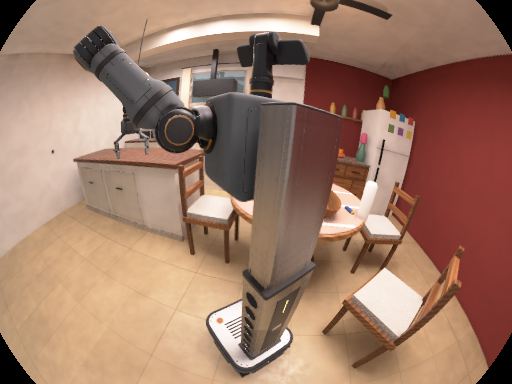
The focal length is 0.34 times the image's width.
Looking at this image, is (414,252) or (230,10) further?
(414,252)

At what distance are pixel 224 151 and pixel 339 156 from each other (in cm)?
294.4

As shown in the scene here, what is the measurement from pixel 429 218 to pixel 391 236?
1.41m

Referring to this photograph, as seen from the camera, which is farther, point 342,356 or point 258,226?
point 342,356

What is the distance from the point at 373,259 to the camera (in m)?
1.73

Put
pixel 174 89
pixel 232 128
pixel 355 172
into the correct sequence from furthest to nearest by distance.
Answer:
pixel 174 89 → pixel 355 172 → pixel 232 128

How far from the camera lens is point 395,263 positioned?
5.289 feet

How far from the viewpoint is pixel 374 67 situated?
2412 millimetres

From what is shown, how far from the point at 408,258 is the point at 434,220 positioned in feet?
2.44

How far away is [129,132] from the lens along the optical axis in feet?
1.65

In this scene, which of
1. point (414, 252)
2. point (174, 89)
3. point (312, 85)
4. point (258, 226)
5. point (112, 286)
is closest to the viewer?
point (258, 226)

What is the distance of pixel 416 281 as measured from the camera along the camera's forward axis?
1.27m

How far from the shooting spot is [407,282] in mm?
1295

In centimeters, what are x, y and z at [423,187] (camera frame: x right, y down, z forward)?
(276.2, -7.4, 197.0)

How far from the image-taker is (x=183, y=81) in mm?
3304

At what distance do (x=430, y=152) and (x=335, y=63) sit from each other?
2.60 metres

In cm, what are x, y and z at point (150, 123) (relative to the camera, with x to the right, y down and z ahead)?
(-20.3, -13.2, 27.9)

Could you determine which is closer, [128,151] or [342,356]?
[342,356]

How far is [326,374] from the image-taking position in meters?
0.64

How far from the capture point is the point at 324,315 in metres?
1.12

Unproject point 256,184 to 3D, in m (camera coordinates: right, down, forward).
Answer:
(0.001, -0.015, 0.357)

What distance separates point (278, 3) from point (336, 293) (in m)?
3.24

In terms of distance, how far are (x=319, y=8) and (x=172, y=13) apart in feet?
6.12
